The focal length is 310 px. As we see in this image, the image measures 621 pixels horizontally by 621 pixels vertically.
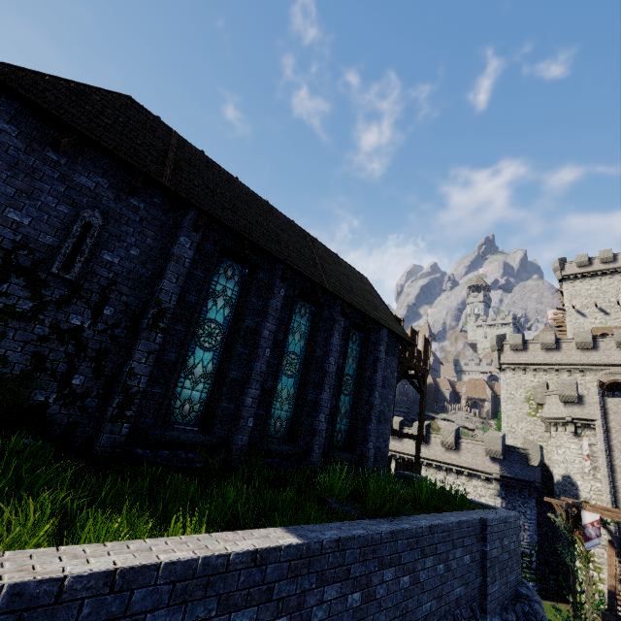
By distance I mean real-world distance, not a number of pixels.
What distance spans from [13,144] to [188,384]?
599 centimetres

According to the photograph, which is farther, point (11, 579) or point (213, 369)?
point (213, 369)

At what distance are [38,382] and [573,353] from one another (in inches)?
1669

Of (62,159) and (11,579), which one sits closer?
(11,579)

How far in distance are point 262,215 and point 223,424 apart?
273 inches

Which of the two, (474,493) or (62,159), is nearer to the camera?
(62,159)

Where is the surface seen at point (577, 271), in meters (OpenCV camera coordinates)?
(38.04, -5.59, 44.19)

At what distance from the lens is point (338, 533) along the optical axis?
15.3ft

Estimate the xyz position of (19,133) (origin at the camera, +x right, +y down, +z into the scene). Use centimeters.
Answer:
(-564, -344, 602)

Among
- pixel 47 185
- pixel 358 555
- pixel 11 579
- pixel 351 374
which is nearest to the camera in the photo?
pixel 11 579

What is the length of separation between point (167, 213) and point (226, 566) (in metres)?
7.43

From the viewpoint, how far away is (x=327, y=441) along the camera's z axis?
10.7m

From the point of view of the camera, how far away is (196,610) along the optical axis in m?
3.03

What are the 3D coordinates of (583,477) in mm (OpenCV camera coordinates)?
(23408, 14344, 26609)

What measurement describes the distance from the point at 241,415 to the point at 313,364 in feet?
10.3

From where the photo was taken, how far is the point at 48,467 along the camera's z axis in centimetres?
463

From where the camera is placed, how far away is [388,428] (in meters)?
13.8

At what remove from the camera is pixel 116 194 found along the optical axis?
7105 millimetres

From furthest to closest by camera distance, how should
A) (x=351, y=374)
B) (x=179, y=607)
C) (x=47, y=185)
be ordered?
(x=351, y=374) > (x=47, y=185) > (x=179, y=607)

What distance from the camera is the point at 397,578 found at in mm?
5379

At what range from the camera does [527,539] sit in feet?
84.9

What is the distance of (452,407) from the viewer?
70.6 meters

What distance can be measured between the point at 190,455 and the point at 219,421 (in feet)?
3.36
